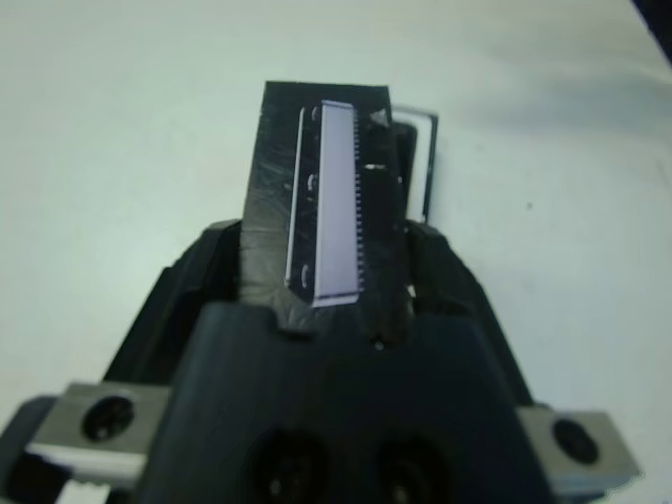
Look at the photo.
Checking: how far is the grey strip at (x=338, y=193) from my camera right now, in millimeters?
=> 100 millimeters
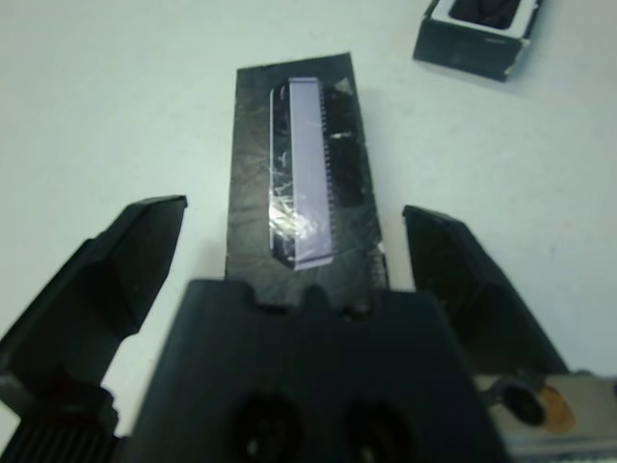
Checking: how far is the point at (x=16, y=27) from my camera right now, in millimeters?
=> 244 millimeters
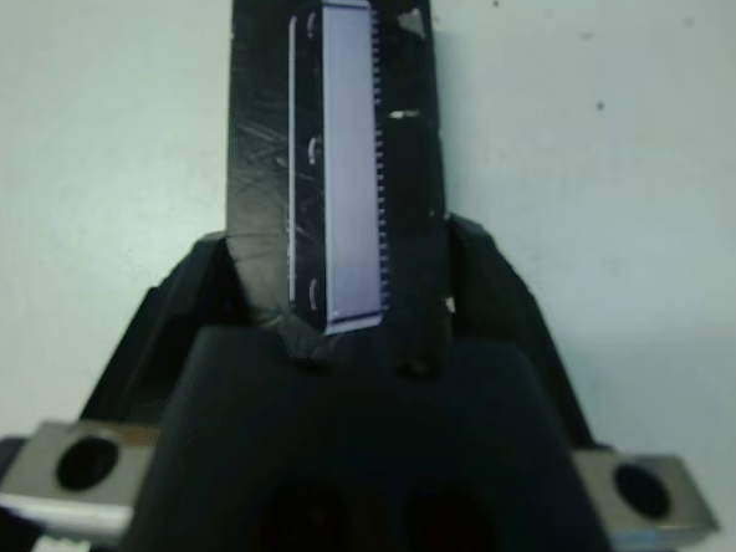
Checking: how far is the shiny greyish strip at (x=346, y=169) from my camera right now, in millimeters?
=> 96 millimeters
